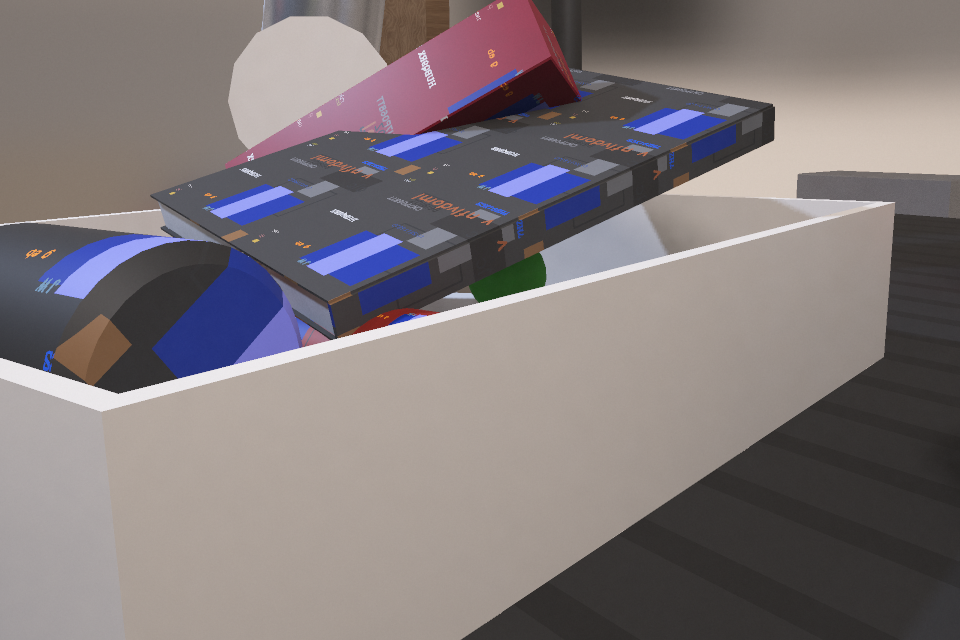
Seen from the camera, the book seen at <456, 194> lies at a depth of 356 millimeters.
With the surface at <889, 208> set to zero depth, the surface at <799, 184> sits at 2578 millimeters.
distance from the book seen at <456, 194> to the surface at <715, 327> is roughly 112 millimeters
